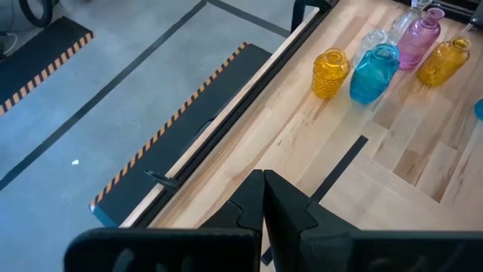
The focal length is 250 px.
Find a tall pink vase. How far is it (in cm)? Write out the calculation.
Pixel: (421, 33)
Edge pixels: (407, 29), (430, 46)
Size in pixels = √((430 - 407)² + (46 - 29)²) = 29 px
True size ≈ 5.9 cm
Distance from the camera = focal length · true size / size in pixels = 250 · 5.9 / 29 = 50.9 cm
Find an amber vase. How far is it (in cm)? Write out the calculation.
Pixel: (448, 57)
Edge pixels: (434, 50), (456, 71)
Size in pixels = √((456 - 434)² + (71 - 50)²) = 30 px
True size ≈ 6.0 cm
Distance from the camera = focal length · true size / size in pixels = 250 · 6.0 / 30 = 50.0 cm
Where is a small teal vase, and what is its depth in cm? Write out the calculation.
Pixel: (378, 66)
Edge pixels: (359, 101), (389, 45)
Size in pixels = √((389 - 359)² + (101 - 45)²) = 64 px
True size ≈ 12.3 cm
Distance from the camera = focal length · true size / size in pixels = 250 · 12.3 / 64 = 48.0 cm
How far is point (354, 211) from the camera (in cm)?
30.7
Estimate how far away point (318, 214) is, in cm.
6.6
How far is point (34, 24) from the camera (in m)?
2.16
